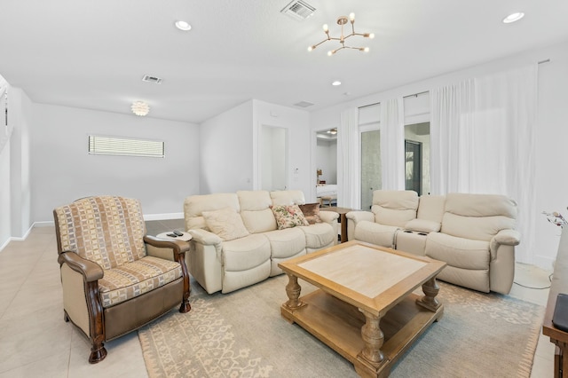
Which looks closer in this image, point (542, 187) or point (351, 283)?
point (351, 283)

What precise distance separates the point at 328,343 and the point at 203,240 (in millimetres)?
1418

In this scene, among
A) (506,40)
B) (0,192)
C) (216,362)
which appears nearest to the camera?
(216,362)

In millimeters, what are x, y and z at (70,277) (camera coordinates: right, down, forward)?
(-1571, 650, 1815)

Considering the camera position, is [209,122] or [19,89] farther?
[209,122]

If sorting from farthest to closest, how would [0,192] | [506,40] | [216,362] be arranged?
[0,192]
[506,40]
[216,362]

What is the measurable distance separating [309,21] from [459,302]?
3177mm

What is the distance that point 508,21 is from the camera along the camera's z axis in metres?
2.65

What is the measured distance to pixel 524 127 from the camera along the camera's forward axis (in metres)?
3.31

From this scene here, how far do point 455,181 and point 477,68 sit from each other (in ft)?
5.63

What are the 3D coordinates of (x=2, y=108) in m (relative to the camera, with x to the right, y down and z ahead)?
(-4.41, -1.26, 3.86)

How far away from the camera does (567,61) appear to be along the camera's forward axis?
3.07 metres

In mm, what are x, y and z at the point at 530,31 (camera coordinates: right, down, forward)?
(2833, -1812, 2836)

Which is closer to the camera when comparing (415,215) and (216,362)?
(216,362)

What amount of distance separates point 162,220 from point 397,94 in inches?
252

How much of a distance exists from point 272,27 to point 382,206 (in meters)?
3.01

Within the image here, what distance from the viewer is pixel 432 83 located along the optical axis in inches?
164

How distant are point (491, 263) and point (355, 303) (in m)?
1.91

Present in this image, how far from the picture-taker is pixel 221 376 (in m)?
1.50

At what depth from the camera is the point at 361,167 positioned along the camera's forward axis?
5.41 meters

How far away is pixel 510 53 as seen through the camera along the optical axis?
3.38 m

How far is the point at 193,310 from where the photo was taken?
2.26 meters

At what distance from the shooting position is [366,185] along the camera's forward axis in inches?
213
